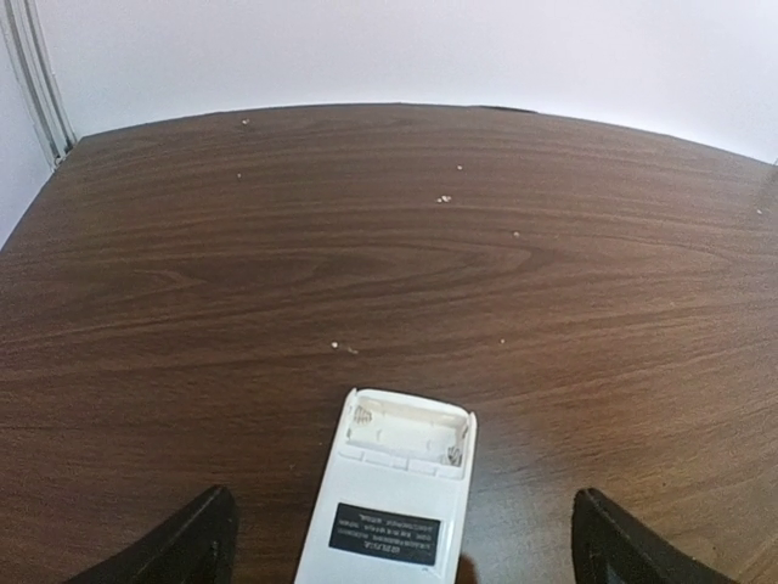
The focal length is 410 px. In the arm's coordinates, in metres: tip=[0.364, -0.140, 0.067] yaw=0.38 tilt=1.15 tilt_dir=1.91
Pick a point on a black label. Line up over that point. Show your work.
Black label: pixel (368, 532)
Where the gripper would land: (393, 539)
Offset right in the image ≈ -0.009 m
Offset up in the image ≈ 0.002 m
Image right, in the arm's axes = (cos(yaw), sin(yaw)) = (cos(0.38), sin(0.38)) = (0.929, 0.371)
Image up, in the arm's axes = (-sin(yaw), cos(yaw)) = (-0.371, 0.929)
Move = offset right × image right + offset up × image up = -0.009 × (0.929, 0.371) + 0.002 × (-0.371, 0.929) = (-0.009, -0.001) m
New position = tip + move = (0.364, -0.140) + (-0.009, -0.001) = (0.355, -0.141) m
Length of the move = √((-0.009)² + (-0.001)²) = 0.009 m
Lined up before the move (within 0.02 m)? 0.009 < 0.02, so yes
